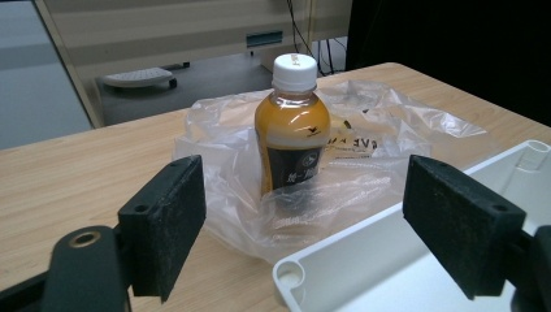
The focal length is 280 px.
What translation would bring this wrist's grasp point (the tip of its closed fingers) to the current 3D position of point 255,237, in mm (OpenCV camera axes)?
(-23, 44, 66)

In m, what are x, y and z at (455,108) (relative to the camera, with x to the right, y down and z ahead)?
(0.315, -0.084, 0.492)

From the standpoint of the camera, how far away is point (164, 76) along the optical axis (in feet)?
5.761

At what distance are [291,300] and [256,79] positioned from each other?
1928 mm

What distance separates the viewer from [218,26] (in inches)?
53.44

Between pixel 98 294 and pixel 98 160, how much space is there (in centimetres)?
37.3

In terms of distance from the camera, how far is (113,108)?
1.634m

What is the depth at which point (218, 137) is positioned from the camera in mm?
296

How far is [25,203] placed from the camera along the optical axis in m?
0.304

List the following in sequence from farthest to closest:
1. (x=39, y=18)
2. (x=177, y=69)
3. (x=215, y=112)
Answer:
(x=177, y=69)
(x=39, y=18)
(x=215, y=112)

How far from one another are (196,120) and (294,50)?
1.551m

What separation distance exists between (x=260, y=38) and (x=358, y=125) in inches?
50.47

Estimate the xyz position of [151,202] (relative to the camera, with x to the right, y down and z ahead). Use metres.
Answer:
(-0.031, 0.011, 0.069)

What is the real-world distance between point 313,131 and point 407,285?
15.9 cm

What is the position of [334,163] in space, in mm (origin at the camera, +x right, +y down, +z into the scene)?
(43, 5, 207)

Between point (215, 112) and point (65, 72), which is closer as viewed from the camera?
point (215, 112)

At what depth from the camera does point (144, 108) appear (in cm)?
164.1

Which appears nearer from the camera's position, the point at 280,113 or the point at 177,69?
the point at 280,113

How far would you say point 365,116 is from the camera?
35.6cm

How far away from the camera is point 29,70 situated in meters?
1.071

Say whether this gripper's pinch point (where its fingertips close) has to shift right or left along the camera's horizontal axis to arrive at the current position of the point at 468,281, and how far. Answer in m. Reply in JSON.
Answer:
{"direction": "right", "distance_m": 0.040}

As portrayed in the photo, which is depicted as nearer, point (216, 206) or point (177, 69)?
point (216, 206)

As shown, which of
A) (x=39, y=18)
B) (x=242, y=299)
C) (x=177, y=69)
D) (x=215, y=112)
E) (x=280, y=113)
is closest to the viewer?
(x=280, y=113)

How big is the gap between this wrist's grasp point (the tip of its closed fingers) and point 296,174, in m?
0.112

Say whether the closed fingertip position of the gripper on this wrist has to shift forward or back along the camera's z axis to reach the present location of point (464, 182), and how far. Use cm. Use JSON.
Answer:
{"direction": "back", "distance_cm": 3.5}

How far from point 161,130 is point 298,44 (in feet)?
4.570

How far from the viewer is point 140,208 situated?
0.222 ft
